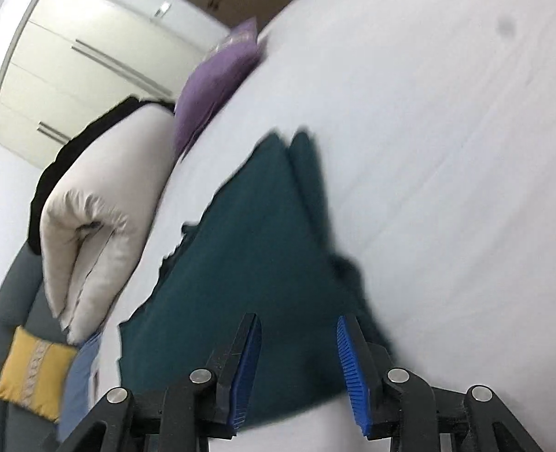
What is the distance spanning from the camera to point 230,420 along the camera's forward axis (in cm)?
6.1

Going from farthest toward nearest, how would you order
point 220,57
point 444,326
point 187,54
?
point 187,54
point 220,57
point 444,326

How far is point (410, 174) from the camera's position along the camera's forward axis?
127 millimetres

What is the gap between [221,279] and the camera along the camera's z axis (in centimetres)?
21.0

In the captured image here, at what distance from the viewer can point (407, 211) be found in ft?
0.392

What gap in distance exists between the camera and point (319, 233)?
0.529 feet

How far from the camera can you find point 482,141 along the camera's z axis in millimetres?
101

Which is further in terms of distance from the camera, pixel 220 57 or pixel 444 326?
pixel 220 57

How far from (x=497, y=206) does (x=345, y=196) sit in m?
0.087

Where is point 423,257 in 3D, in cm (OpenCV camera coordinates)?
(5.8, 1.2, 10.3)

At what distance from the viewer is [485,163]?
9.5 centimetres

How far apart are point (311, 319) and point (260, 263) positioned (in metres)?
0.060

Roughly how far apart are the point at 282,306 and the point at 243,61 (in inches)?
24.67

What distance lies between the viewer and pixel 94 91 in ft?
5.868

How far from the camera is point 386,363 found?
80 mm

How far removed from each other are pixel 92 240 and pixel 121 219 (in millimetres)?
174

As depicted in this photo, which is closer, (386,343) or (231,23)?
(386,343)

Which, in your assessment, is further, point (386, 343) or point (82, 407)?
point (82, 407)

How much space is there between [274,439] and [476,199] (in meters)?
0.146

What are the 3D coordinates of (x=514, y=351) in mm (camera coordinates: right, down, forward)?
(72, 37, 58)

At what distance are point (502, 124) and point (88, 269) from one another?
91.9 centimetres

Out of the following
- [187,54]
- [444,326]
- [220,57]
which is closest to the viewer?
[444,326]

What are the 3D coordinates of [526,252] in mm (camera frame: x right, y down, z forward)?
(83, 7, 68)
